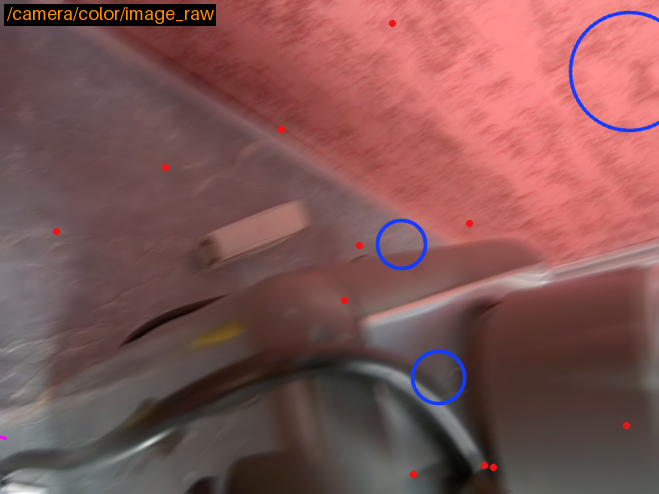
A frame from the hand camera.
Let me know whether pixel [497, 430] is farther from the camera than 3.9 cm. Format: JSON {"value": true}
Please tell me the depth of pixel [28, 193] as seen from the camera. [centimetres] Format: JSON {"value_cm": 29.1}
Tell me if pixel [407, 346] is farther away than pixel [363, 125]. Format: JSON {"value": false}
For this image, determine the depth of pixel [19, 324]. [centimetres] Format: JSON {"value_cm": 26.3}
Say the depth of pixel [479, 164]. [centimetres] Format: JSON {"value_cm": 53.3}
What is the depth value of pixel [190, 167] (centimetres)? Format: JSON {"value_cm": 38.7}
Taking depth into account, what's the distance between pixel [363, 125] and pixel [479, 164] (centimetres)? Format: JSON {"value_cm": 17.2}
